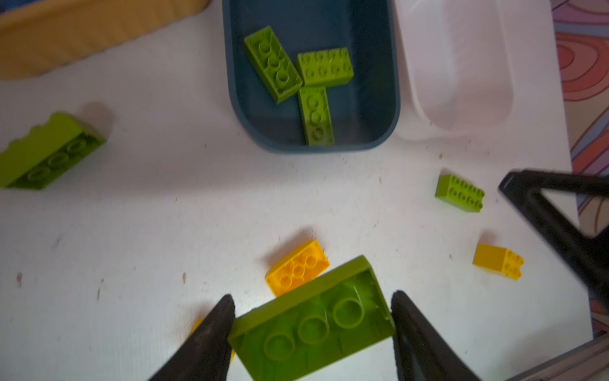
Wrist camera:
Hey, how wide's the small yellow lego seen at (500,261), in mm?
34 mm
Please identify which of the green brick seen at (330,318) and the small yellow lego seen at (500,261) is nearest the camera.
the green brick
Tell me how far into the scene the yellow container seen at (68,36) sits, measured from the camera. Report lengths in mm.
167 mm
